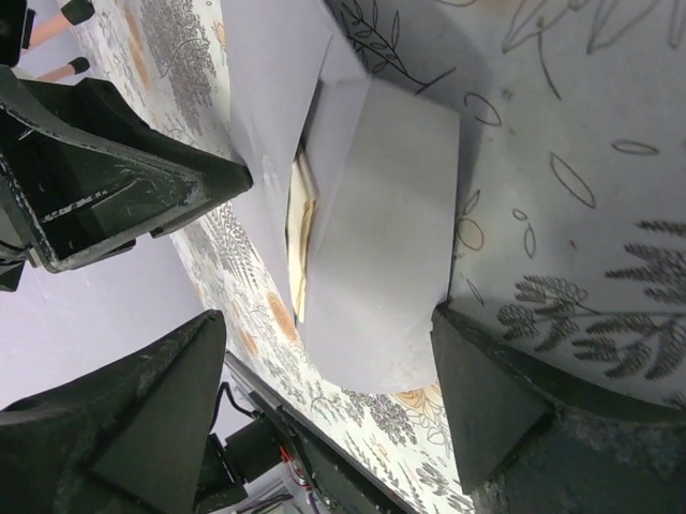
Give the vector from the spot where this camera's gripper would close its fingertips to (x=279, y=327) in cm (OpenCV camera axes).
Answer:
(-4.4, 3.4, 20.6)

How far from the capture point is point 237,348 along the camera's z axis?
636 mm

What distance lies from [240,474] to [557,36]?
575 millimetres

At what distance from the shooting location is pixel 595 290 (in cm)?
9.7

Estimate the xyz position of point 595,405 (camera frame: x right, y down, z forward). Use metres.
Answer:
(0.040, 0.023, 0.073)

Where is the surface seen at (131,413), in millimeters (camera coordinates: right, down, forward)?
(-37, 28, 80)

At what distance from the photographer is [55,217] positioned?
212 millimetres

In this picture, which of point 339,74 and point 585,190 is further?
point 339,74

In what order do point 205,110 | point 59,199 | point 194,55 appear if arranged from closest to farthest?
point 59,199 → point 194,55 → point 205,110

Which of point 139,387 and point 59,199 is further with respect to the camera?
point 59,199

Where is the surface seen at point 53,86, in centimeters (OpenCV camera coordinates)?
(-16.1, -9.5, 25.1)

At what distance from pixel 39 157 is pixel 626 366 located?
0.809 feet

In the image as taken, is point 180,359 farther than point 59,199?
No

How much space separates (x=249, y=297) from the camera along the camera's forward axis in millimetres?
401

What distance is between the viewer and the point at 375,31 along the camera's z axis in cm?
11.9

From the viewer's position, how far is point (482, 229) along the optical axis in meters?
0.118

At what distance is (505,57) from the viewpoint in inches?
3.59

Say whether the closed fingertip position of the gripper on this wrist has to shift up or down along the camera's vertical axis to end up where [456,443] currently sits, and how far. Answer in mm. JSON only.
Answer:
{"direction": "down", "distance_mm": 30}

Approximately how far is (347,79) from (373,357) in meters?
0.097

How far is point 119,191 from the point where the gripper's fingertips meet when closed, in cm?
13.0

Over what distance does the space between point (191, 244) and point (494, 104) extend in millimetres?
526

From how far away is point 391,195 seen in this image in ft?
0.409

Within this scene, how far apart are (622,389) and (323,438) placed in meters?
0.336

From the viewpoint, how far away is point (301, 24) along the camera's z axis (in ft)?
0.437

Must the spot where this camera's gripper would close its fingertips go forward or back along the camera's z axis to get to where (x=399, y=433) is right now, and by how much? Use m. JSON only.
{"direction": "forward", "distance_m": 0.085}

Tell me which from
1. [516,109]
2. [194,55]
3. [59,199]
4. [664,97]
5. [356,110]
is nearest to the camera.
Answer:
[664,97]

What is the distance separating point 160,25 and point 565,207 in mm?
272
